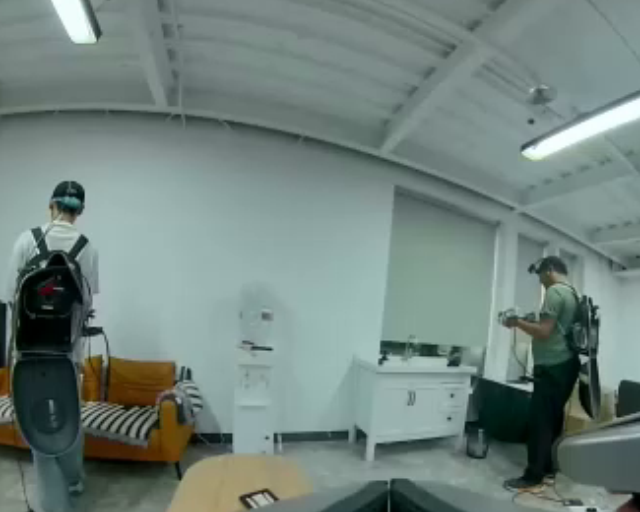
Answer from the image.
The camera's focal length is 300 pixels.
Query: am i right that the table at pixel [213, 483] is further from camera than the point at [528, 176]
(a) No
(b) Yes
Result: a
